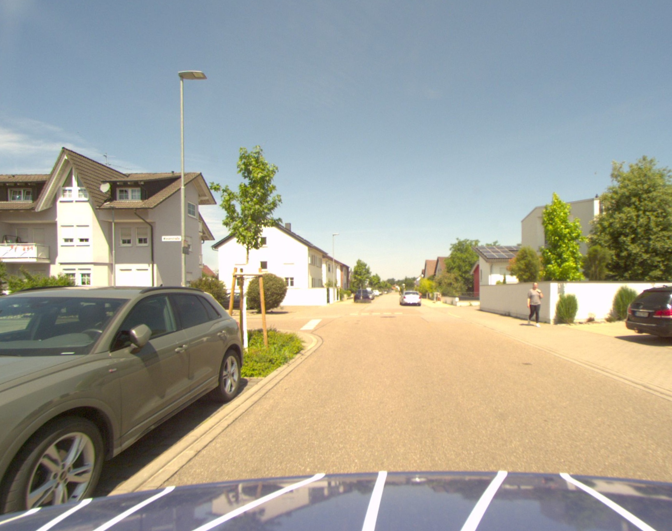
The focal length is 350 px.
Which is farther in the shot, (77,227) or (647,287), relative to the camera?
(77,227)

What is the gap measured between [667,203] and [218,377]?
1779cm

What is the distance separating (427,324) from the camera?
49.8ft

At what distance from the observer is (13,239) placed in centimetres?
2769

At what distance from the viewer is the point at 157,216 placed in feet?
87.1

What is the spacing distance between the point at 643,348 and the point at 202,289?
22.5 meters

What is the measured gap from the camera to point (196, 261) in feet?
102

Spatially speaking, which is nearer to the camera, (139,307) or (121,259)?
(139,307)

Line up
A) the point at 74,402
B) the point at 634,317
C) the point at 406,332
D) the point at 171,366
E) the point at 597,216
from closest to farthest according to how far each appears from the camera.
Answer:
the point at 74,402 → the point at 171,366 → the point at 634,317 → the point at 406,332 → the point at 597,216

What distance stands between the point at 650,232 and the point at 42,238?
35.7 metres

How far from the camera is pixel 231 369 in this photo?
5.19 meters

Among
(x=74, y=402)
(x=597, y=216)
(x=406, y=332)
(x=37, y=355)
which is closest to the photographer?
(x=74, y=402)

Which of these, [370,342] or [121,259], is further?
[121,259]

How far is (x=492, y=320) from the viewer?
16240 mm

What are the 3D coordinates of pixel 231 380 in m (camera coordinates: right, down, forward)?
(-1.44, 1.65, 5.16)

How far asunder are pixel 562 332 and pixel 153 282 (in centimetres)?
2478

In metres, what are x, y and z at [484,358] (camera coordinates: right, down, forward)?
(3.51, 2.17, 7.72)

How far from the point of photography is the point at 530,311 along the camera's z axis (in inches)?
509

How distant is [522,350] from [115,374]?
886 centimetres

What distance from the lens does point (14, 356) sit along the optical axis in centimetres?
403

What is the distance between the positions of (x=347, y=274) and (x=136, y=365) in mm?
74068

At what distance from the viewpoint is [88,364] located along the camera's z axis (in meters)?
3.00

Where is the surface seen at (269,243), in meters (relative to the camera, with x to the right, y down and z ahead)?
(-7.28, -2.37, 42.99)
